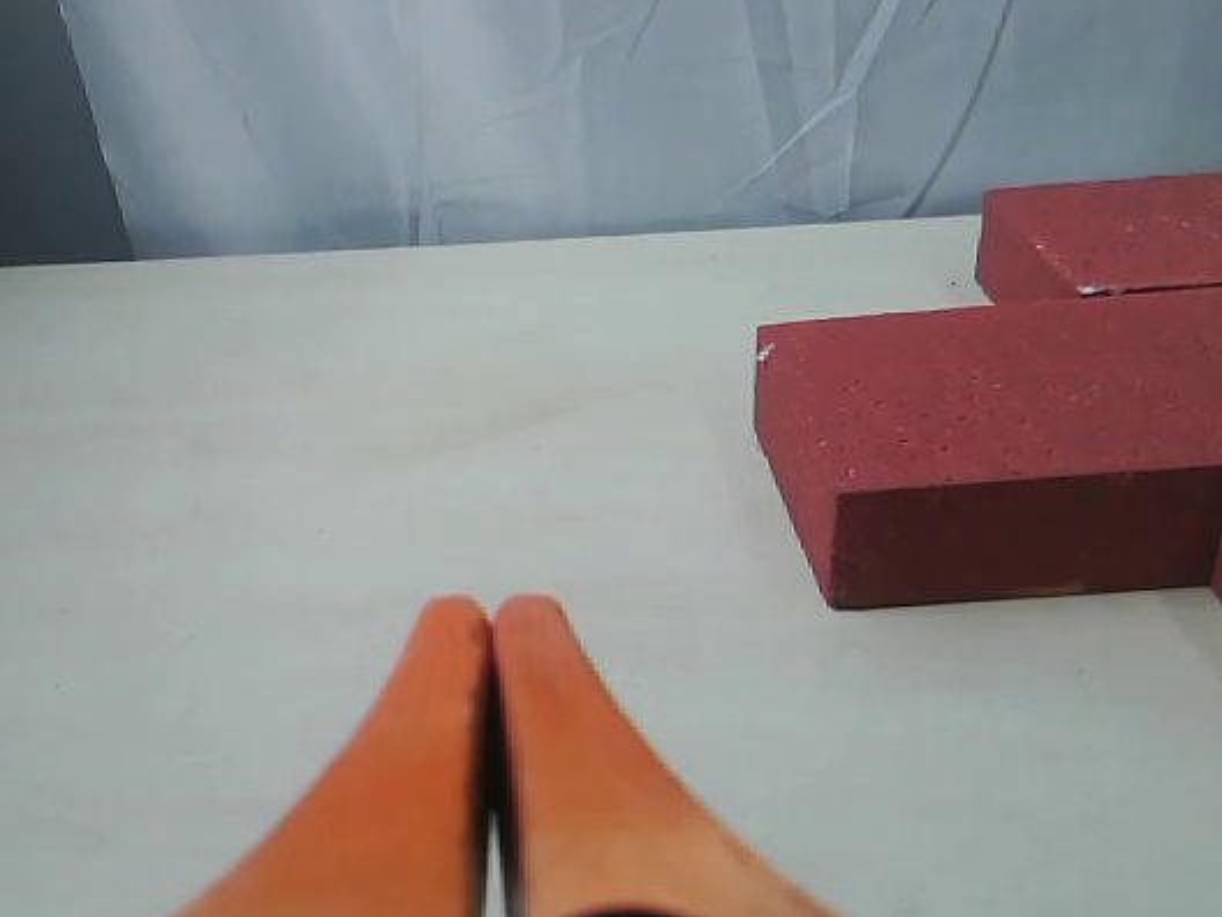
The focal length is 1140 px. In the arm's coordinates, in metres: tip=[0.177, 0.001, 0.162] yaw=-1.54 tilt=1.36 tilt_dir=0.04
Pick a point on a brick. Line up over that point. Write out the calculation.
Brick: at (1003, 438)
Where the gripper would land: below the picture
Gap right in the picture ≈ 0.167 m
Gap up in the picture ≈ 0.227 m
Picture right, in the arm's axes = (cos(yaw), sin(yaw)) = (cos(-1.54), sin(-1.54)) = (0.031, -1.000)
Picture up, in the arm's axes = (-sin(yaw), cos(yaw)) = (1.000, 0.031)
Move = gap right × picture right + gap up × picture up = 0.167 × (0.031, -1.000) + 0.227 × (1.000, 0.031) = (0.232, -0.160) m
New position = tip + move = (0.177, 0.001) + (0.232, -0.160) = (0.409, -0.159) m
Length of the move = √(0.232² + (-0.160)²) = 0.282 m
Lined up to begin with (within 0.02 m)? 0.282 ≥ 0.02, so no
